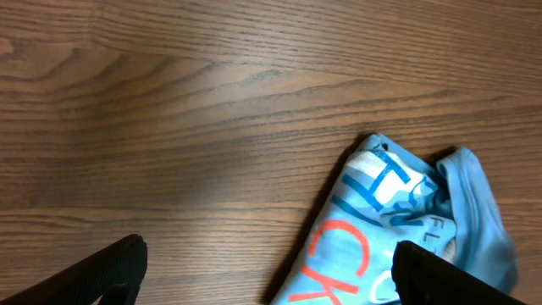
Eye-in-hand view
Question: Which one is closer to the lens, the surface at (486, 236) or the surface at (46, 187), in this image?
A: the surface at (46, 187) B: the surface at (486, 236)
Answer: A

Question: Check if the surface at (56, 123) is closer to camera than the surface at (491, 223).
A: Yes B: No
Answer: A

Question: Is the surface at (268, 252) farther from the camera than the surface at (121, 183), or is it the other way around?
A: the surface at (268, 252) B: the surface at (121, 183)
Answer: A

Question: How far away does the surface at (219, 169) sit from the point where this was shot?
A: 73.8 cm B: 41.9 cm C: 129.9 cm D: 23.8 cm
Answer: D

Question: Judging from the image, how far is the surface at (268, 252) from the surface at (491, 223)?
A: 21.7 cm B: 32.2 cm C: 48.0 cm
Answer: A

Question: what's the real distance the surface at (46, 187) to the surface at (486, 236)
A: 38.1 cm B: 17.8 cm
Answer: A

